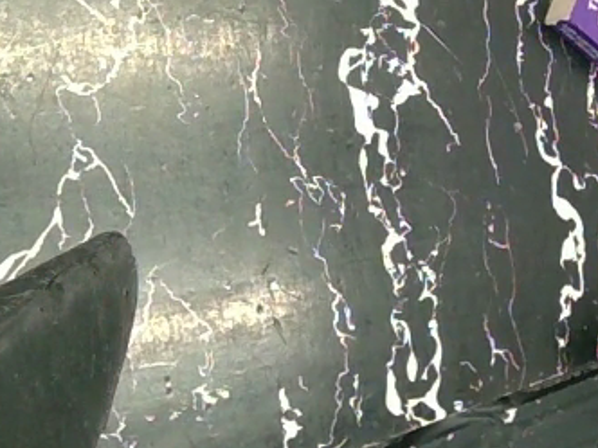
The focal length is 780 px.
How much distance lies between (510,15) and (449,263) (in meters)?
0.159

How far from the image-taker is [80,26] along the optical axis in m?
0.350

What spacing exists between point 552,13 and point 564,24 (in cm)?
1.1

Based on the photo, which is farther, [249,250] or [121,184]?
[249,250]

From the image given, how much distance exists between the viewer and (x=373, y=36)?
42.0cm

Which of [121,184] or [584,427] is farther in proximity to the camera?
[584,427]

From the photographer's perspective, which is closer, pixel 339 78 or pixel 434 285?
pixel 339 78

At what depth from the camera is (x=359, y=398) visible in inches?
16.83

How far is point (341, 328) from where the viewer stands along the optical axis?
1.379 ft

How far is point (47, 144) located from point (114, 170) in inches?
1.20

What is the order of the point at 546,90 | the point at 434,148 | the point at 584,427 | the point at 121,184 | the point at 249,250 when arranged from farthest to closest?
the point at 584,427
the point at 546,90
the point at 434,148
the point at 249,250
the point at 121,184

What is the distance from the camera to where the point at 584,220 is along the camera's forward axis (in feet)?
1.651

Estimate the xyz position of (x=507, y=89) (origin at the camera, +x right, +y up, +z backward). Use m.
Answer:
(0.129, 0.083, -0.467)

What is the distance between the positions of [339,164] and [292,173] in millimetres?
28

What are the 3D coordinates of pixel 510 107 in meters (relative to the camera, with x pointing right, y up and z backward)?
(0.132, 0.072, -0.469)

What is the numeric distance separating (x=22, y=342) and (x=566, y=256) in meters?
0.442

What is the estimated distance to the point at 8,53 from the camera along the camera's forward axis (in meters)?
0.337

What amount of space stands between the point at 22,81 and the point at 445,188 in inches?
9.19

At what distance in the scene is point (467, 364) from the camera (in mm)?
462

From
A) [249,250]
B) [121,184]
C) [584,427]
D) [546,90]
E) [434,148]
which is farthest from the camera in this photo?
[584,427]

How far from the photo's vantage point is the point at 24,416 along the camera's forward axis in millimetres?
109

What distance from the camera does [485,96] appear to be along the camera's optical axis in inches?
18.08

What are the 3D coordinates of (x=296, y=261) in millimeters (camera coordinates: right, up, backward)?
(0, -19, -406)
